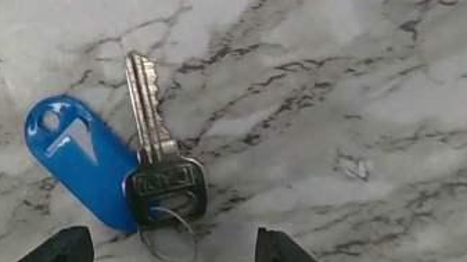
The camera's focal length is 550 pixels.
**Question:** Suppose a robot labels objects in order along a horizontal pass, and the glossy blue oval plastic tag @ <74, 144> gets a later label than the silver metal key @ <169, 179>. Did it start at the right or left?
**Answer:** right

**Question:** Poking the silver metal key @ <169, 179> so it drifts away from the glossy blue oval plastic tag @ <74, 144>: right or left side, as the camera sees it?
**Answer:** left

